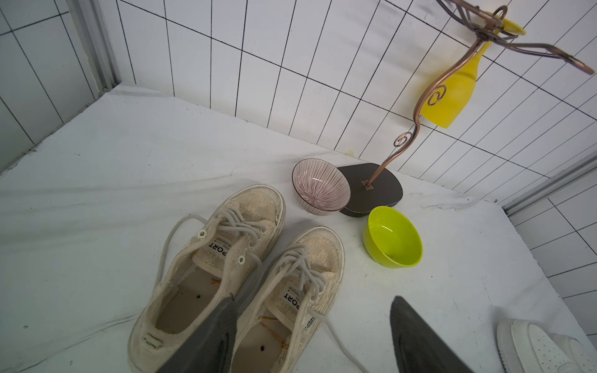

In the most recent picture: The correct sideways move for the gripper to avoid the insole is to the right.
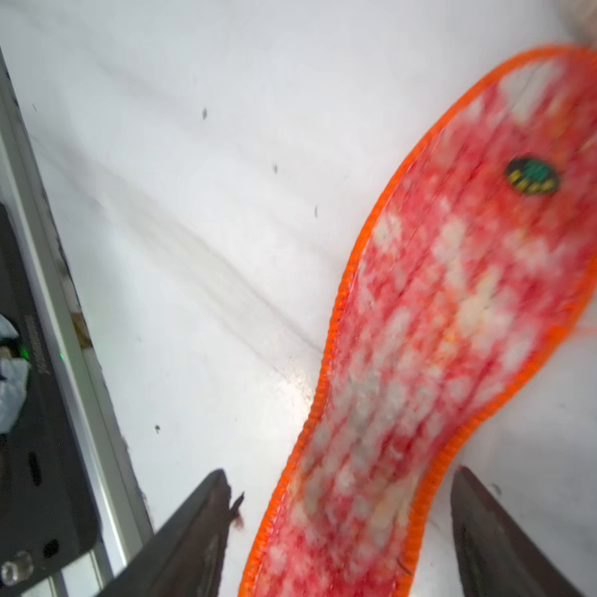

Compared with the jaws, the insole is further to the right in the image.
